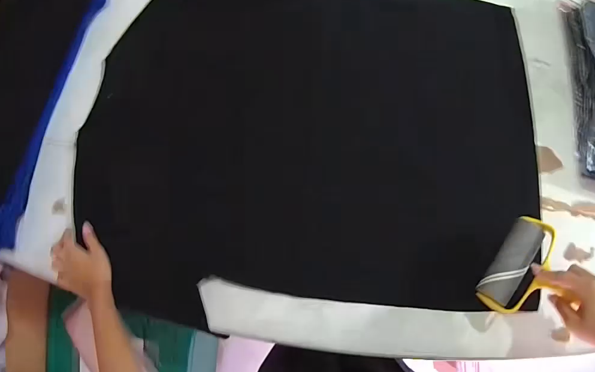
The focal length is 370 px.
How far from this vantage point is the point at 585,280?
11.32 inches

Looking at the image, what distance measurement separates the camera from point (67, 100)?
0.562 m

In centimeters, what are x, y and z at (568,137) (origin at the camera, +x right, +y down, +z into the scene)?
(41.3, -7.8, 45.5)

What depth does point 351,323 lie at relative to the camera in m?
0.424

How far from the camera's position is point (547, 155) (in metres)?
0.455

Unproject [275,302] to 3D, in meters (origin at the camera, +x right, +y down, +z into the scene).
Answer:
(-0.029, 0.143, 0.443)

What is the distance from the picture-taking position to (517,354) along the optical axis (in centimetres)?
39.6

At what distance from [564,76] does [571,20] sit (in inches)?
5.34

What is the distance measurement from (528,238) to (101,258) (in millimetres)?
544

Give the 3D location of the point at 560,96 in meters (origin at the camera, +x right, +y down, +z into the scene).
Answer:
(0.419, -0.150, 0.475)

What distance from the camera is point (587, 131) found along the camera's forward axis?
16.96 inches

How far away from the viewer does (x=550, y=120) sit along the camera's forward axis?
1.531 ft

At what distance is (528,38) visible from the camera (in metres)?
0.512

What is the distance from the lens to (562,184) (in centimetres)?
44.3
